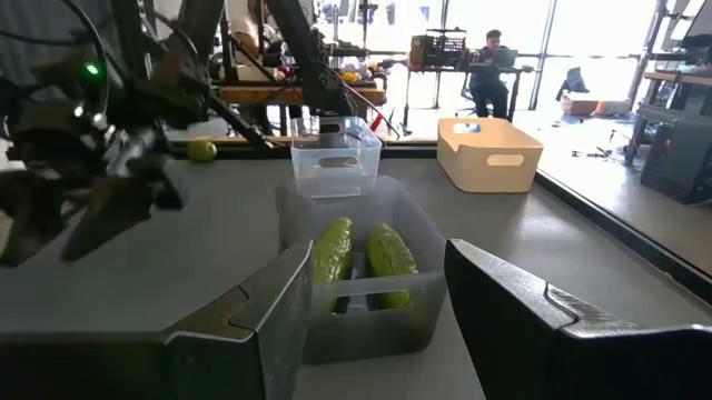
In the image from the wrist camera, what shift lines the gripper up on the cucumber at column 392, row 261?
1. left: 2cm and down: 11cm
2. right: 2cm and down: 11cm
3. left: 2cm and up: 11cm
4. right: 2cm and up: 11cm
=> 2
